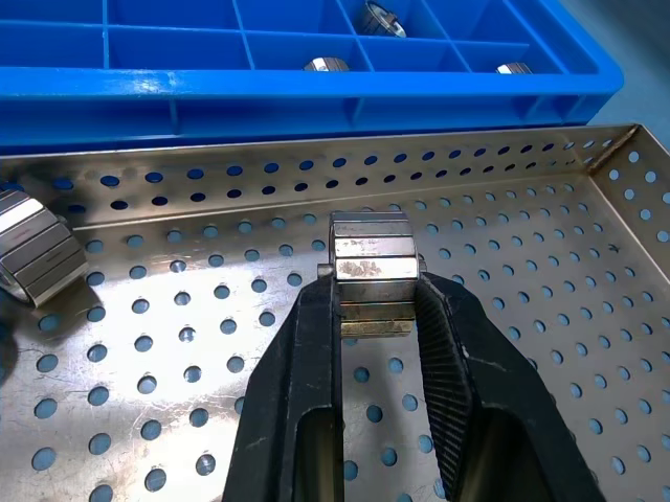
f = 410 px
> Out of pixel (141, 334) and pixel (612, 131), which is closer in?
Weighing pixel (141, 334) against pixel (612, 131) for camera distance, the nearer is pixel (141, 334).
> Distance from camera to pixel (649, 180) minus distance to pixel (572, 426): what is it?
Pixel (649, 180) is farther from the camera than pixel (572, 426) by 5.4 cm.
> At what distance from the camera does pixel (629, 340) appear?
The camera's distance to pixel (629, 340) comes out to 18.9 cm.
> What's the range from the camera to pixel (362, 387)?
Relative to the camera, pixel (362, 387) sits at a depth of 15.0 cm.
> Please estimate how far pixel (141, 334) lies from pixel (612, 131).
Measured in 3D, the distance from pixel (141, 334) to pixel (612, 131) is 24.5 cm.
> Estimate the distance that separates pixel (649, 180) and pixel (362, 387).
The distance from pixel (649, 180) to pixel (362, 387) is 19.1 cm.
